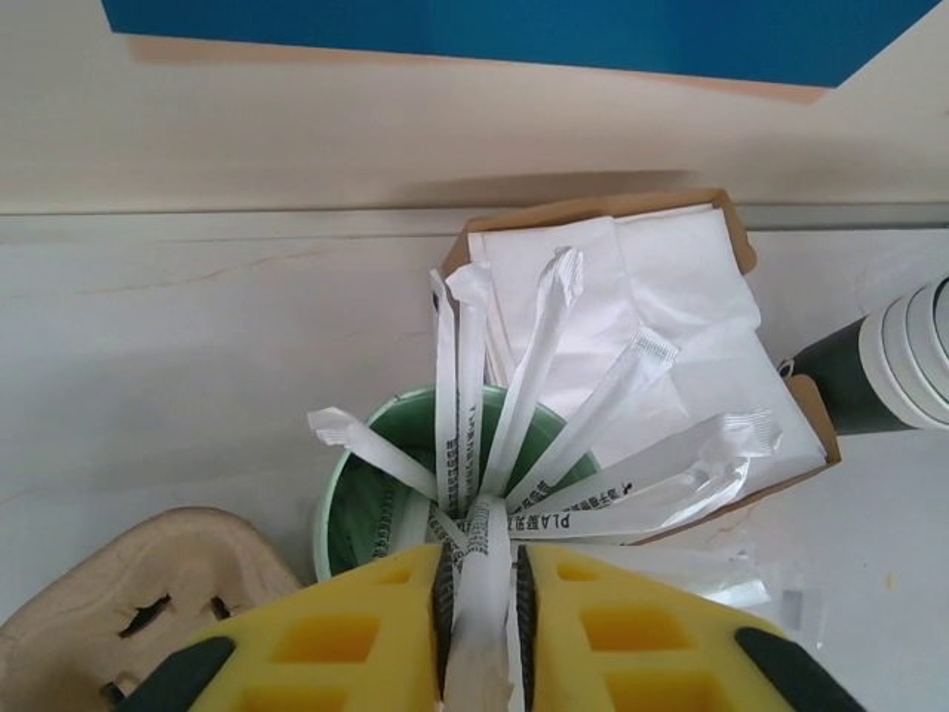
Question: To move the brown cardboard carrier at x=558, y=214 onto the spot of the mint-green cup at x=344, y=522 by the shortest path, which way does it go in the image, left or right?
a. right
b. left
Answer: b

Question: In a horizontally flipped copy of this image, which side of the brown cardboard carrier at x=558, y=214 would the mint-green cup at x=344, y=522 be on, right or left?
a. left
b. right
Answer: b

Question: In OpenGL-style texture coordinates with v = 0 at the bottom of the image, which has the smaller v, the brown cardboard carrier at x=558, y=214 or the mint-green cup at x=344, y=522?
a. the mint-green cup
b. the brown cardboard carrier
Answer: a

